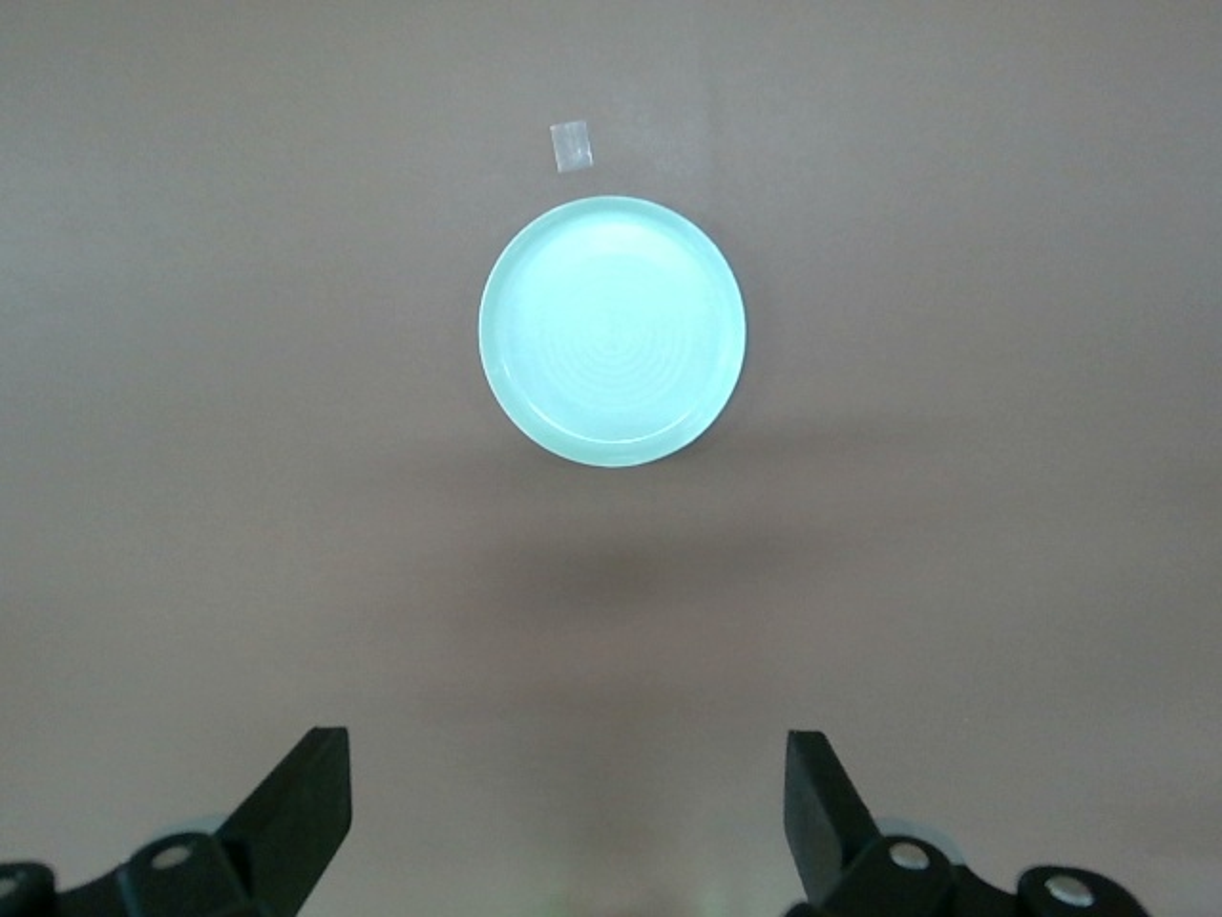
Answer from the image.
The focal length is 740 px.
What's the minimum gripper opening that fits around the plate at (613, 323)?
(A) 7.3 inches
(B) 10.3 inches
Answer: A
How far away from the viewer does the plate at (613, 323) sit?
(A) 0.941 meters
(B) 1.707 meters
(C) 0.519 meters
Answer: C
